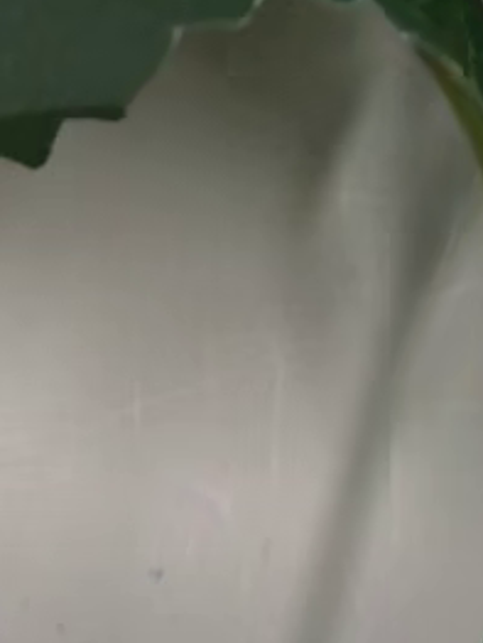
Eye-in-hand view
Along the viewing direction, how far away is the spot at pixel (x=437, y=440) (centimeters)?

About 10.8 centimeters from the camera.

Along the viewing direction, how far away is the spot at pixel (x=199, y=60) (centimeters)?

About 10.5 centimeters from the camera.

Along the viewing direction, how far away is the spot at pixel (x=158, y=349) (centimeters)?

About 10.7 centimeters from the camera.

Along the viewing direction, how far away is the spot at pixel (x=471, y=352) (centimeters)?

About 10.8 centimeters from the camera.

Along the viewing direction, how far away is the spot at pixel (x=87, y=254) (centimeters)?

About 10.6 centimeters from the camera.

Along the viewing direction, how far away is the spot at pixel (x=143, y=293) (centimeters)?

About 10.6 centimeters from the camera.

